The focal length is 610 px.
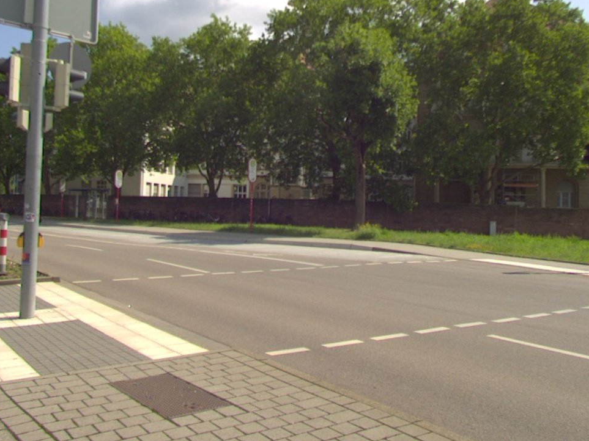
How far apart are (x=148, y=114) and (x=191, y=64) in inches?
247

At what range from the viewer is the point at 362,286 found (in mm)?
11144

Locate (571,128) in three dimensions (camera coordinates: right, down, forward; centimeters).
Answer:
(1787, -585, 4039)

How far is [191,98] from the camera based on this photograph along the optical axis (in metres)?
51.2

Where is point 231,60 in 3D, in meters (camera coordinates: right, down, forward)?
(-5.07, -12.37, 47.67)

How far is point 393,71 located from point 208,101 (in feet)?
57.5

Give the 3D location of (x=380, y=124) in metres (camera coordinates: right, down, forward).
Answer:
(3.99, -4.37, 28.64)

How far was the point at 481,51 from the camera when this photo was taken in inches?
1943

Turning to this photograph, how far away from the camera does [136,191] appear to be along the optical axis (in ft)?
235

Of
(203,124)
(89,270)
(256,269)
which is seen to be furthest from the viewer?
(203,124)

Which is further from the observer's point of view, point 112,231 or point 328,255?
point 112,231

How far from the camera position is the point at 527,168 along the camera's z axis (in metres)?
54.6

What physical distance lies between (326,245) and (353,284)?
9968mm

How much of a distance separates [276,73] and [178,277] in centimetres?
3880

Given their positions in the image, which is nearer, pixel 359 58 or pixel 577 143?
pixel 359 58

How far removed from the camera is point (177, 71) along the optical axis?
47.7m

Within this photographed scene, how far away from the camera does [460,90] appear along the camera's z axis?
46890 millimetres

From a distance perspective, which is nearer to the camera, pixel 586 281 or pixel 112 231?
pixel 586 281

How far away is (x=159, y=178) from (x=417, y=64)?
43.7 metres

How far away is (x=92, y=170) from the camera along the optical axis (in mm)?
62240

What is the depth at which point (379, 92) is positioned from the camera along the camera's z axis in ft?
89.1

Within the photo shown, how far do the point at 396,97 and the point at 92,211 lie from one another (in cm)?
3932

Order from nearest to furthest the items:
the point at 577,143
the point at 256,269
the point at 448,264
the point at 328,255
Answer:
the point at 256,269, the point at 448,264, the point at 328,255, the point at 577,143
